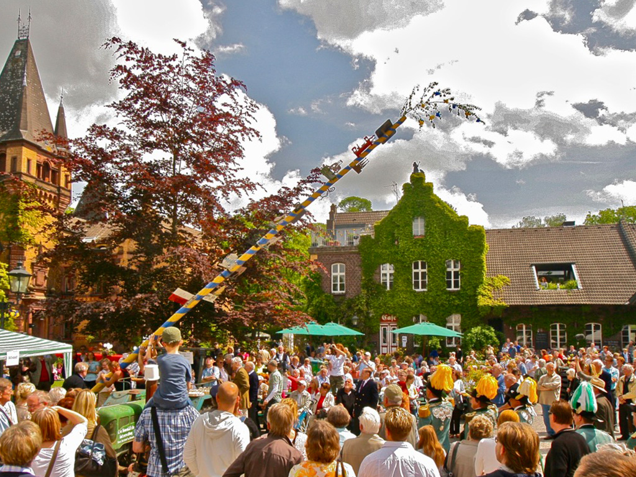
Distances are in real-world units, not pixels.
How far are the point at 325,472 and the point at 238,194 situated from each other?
12150 mm

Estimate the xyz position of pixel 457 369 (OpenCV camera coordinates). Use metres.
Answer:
(3.09, 2.90, 12.75)

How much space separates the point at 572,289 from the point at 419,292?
28.7 feet

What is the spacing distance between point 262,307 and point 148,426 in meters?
9.23

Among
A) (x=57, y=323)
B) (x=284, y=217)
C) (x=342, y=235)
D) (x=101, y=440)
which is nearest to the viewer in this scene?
(x=101, y=440)

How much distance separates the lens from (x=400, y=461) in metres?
4.11

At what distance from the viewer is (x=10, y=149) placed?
152ft

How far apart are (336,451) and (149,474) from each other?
2056 millimetres

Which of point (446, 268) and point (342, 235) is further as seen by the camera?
point (342, 235)

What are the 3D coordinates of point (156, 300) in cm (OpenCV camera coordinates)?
(-381, 147, 1353)

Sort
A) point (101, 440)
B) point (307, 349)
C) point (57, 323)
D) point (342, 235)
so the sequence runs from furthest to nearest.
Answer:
point (342, 235)
point (307, 349)
point (57, 323)
point (101, 440)

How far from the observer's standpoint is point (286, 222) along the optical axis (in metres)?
12.0

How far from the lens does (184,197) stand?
14805 millimetres

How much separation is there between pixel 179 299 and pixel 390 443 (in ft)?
26.5

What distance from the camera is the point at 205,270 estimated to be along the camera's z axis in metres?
13.8

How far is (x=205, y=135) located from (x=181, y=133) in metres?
0.63

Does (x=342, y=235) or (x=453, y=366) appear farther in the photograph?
(x=342, y=235)

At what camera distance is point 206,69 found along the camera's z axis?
16219mm

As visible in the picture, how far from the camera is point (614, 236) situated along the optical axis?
36.7 meters

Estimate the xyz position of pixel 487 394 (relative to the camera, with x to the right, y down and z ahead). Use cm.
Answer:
(225, 208, 764)

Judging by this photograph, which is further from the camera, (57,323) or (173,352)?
(57,323)

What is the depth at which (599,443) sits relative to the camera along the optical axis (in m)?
5.73

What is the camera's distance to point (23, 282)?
13.0m
